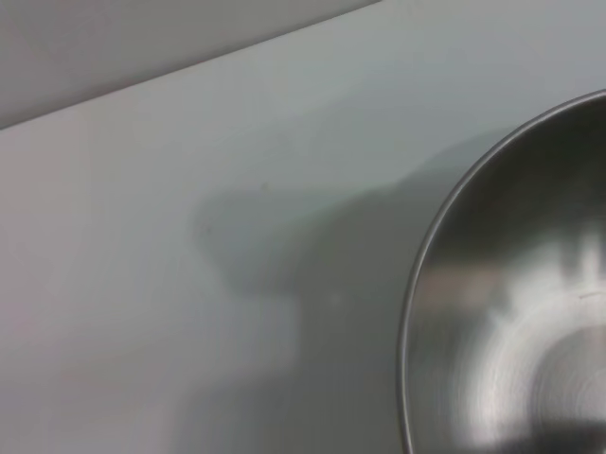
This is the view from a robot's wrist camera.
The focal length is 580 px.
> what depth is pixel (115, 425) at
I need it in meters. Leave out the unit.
0.263
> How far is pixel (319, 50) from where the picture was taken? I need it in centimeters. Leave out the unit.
34.1
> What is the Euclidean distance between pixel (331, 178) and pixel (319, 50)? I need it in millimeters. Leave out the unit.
85
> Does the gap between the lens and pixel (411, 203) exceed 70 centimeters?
nope
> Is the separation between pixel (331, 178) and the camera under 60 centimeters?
yep
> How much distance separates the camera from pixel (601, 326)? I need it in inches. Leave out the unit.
10.4
